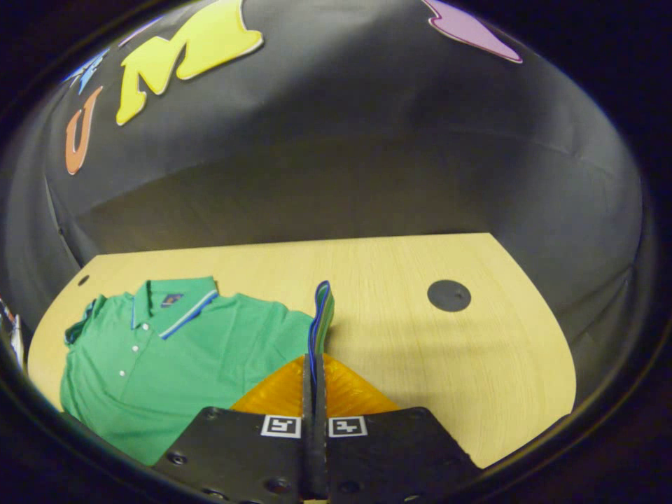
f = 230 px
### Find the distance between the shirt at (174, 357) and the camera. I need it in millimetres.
~169 millimetres

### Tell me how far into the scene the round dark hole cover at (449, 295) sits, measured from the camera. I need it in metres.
~0.230 metres

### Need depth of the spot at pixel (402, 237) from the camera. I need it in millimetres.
~346 millimetres

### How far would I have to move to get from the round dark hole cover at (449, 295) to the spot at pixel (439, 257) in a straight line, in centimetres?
~7.9 centimetres

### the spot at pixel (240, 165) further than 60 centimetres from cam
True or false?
False

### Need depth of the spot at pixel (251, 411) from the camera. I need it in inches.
~2.6 inches

